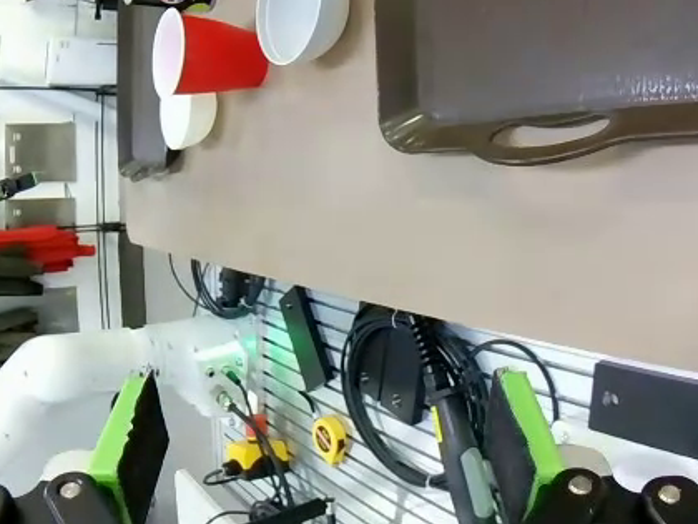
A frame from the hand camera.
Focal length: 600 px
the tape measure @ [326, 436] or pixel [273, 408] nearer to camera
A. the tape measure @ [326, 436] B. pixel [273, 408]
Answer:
A
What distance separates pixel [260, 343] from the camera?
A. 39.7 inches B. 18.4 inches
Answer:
A
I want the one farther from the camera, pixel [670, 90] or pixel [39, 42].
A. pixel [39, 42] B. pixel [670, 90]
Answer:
A
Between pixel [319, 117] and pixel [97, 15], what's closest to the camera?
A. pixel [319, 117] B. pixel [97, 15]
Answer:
A
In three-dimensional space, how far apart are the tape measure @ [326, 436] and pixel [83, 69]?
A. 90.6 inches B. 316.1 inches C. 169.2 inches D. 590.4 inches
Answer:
C
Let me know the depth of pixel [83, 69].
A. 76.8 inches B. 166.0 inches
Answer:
B
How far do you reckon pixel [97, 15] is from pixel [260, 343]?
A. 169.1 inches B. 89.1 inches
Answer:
A
